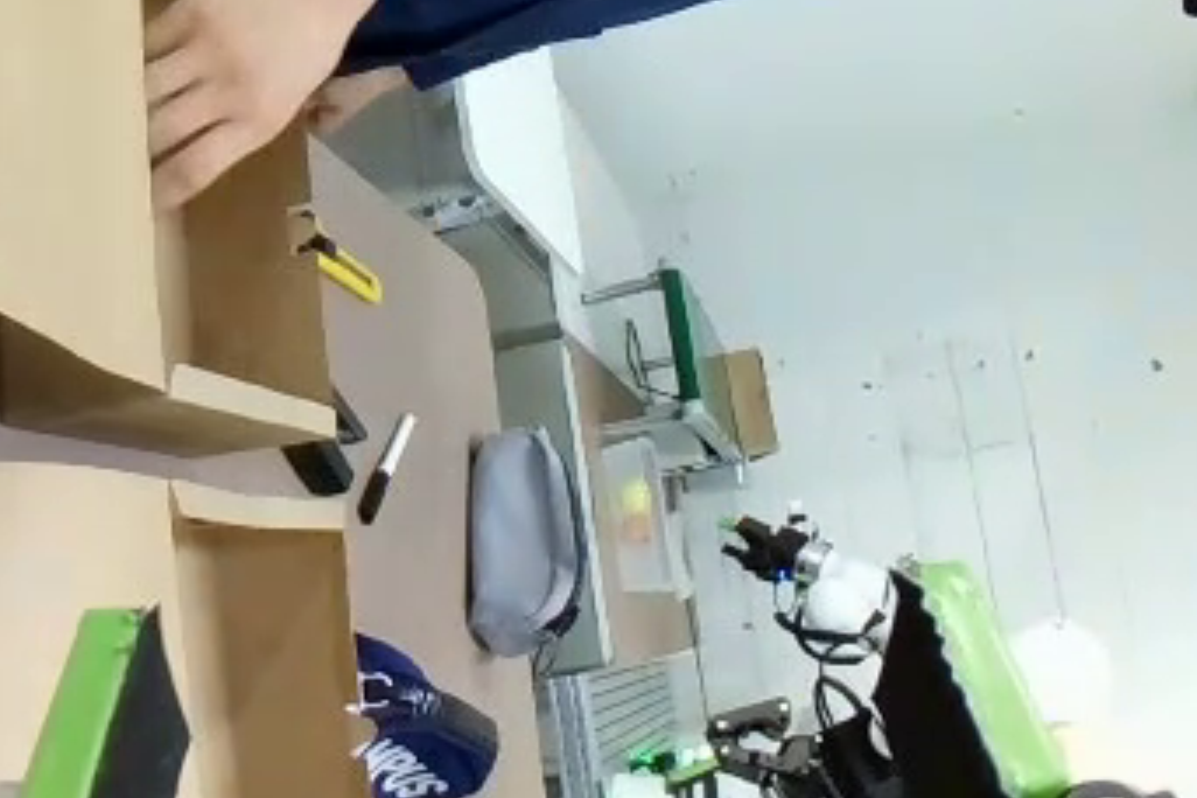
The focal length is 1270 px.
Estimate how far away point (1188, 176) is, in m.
3.587
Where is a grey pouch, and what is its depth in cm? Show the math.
Position in the image: (526, 551)
Edge pixels: (526, 432), (526, 652)
Size in the image = 652 - 432 = 220 px
True size ≈ 20.8 cm
Distance = focal length · true size / size in the image = 1270 · 20.8 / 220 = 120.1 cm
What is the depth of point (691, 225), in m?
3.997
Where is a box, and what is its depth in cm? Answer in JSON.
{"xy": [155, 327], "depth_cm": 51.1}
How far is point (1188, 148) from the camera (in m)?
3.616
